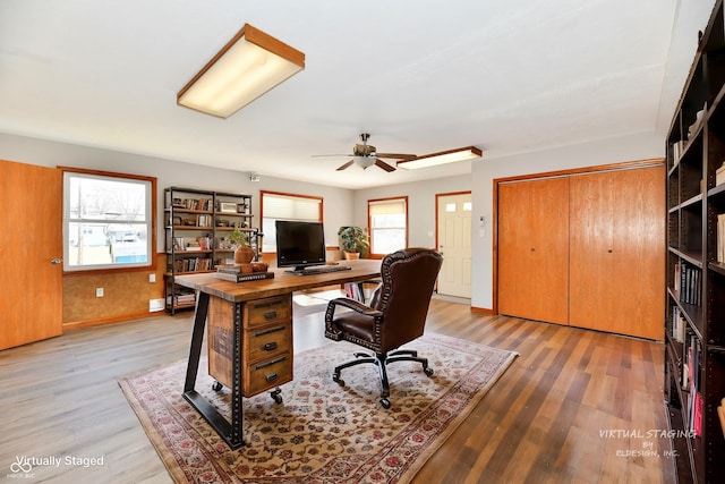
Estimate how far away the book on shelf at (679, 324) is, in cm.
202.8
